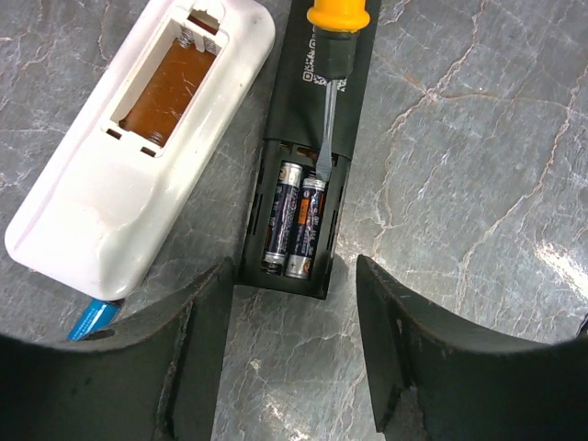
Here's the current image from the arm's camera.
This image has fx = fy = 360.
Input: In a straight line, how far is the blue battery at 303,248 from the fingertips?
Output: 1.0cm
